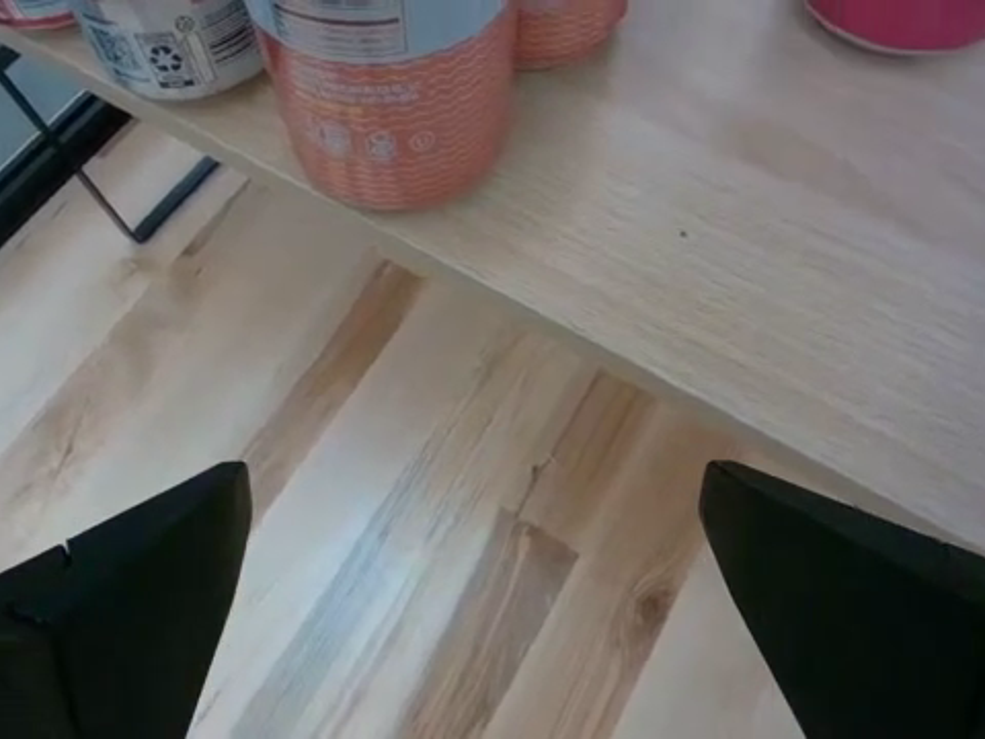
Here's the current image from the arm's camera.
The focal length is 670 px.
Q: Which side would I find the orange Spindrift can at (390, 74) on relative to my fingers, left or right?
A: left
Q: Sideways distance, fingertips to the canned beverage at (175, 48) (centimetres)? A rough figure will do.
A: left 8
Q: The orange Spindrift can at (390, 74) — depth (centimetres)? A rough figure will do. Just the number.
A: 14
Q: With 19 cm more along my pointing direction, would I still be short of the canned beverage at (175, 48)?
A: no
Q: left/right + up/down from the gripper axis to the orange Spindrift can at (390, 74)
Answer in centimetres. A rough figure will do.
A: left 2, up 7
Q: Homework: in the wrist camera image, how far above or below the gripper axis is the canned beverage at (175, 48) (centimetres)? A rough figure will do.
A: up 8
